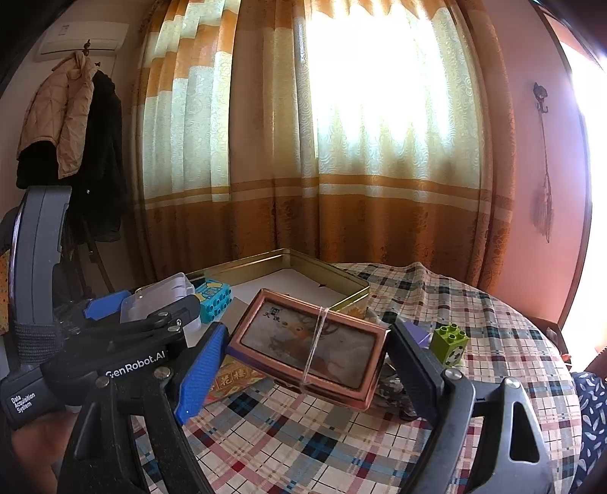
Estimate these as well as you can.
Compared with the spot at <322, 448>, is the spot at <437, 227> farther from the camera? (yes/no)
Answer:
Yes.
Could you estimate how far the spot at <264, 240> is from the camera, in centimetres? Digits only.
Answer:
84.3
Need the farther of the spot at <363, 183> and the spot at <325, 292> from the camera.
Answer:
spot at <363, 183>
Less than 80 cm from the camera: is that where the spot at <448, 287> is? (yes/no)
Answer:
Yes.
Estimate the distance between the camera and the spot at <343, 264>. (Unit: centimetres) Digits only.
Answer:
49.0
